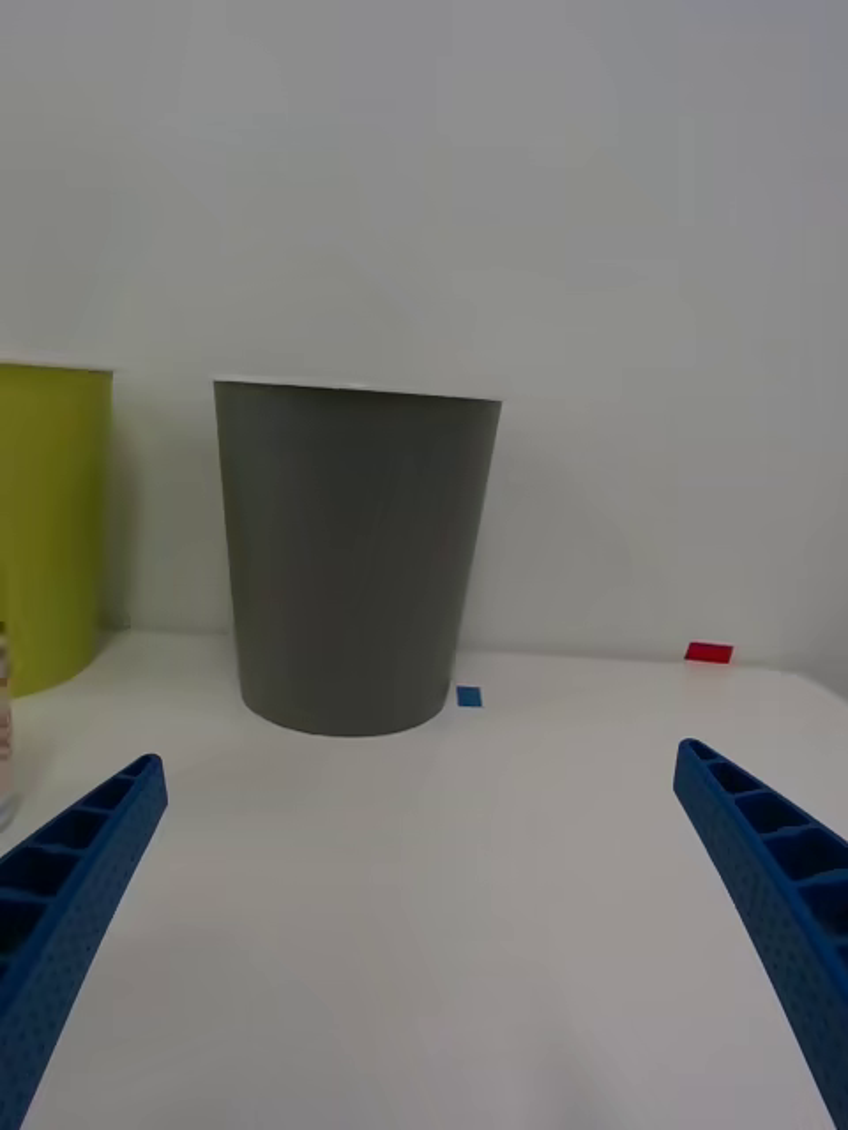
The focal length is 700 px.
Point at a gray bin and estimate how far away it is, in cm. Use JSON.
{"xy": [354, 551], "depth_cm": 42.3}
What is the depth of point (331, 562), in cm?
42.4
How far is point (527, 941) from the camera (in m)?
0.301
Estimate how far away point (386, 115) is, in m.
0.521
